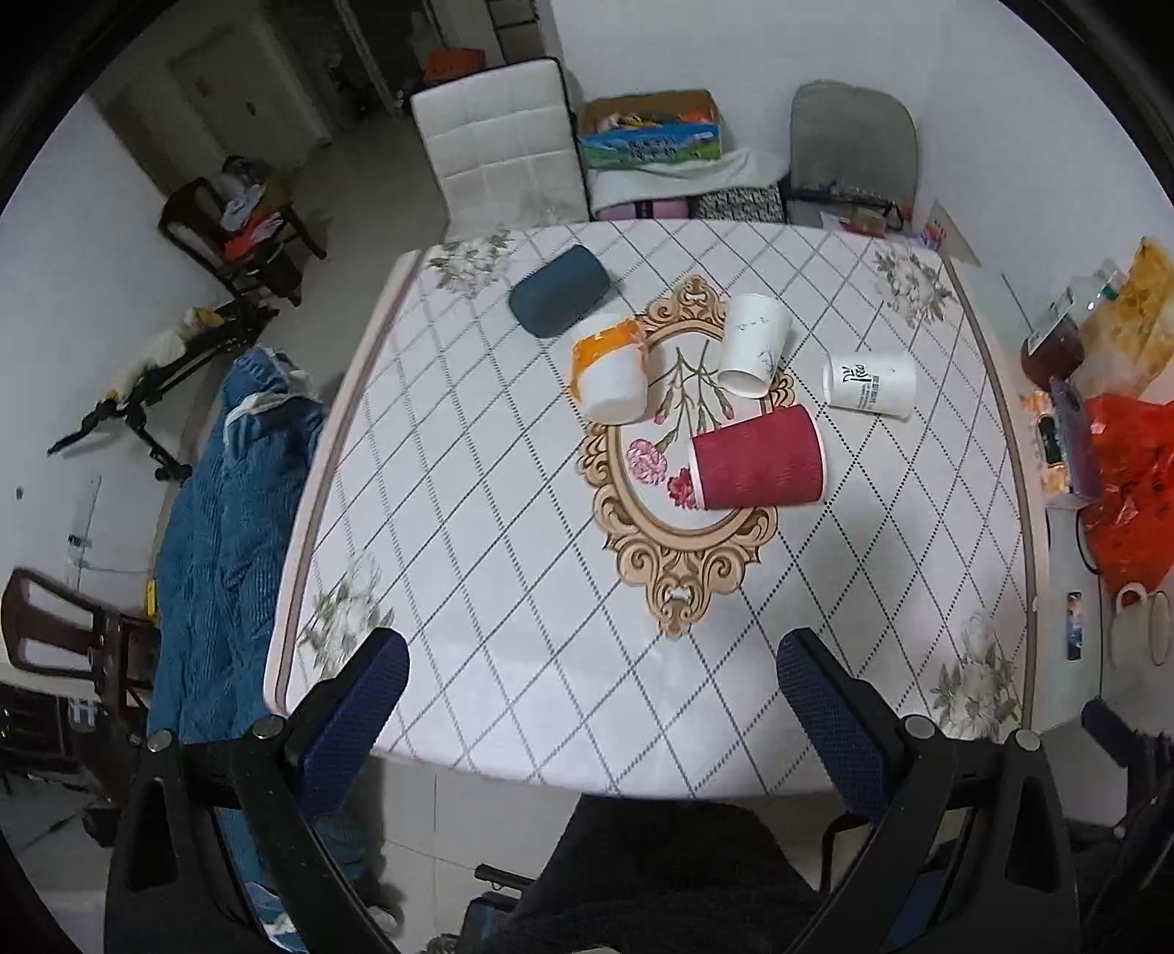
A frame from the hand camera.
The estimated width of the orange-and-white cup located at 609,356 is 7.0 cm.
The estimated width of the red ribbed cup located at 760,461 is 7.2 cm.
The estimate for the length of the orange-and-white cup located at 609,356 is 10.7 cm.
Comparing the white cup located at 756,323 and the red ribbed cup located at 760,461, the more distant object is the white cup.
